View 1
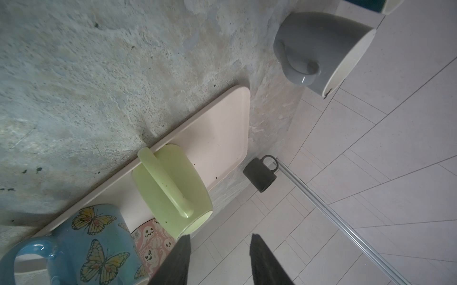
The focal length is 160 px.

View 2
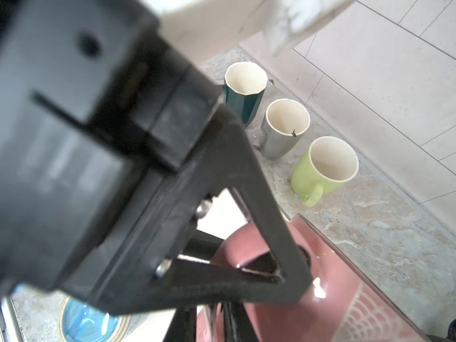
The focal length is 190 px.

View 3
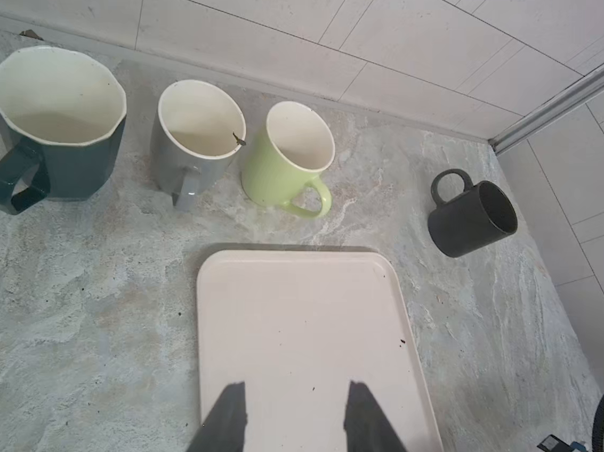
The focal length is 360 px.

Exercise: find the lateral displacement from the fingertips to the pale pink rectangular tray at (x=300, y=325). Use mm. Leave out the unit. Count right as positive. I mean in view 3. 9
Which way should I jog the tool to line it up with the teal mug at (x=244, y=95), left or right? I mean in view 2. right
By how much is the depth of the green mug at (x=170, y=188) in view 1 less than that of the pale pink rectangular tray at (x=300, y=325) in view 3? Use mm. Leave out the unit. 221
